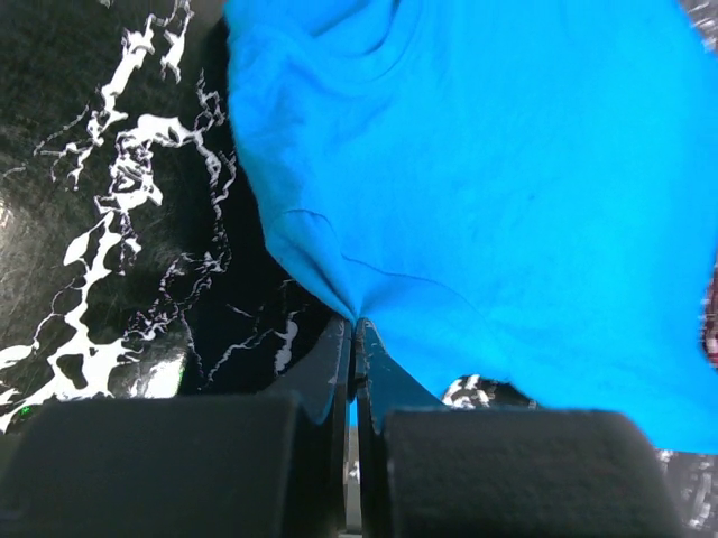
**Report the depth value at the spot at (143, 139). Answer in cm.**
The camera is 20.5 cm from the spot at (143, 139).

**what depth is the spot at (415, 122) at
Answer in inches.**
The spot at (415, 122) sits about 10.6 in away.

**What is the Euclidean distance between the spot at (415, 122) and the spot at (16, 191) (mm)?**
Just about 207 mm.

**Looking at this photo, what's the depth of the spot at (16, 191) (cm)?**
Approximately 18.2 cm.

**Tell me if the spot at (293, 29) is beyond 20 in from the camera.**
No

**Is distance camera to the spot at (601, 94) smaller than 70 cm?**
Yes

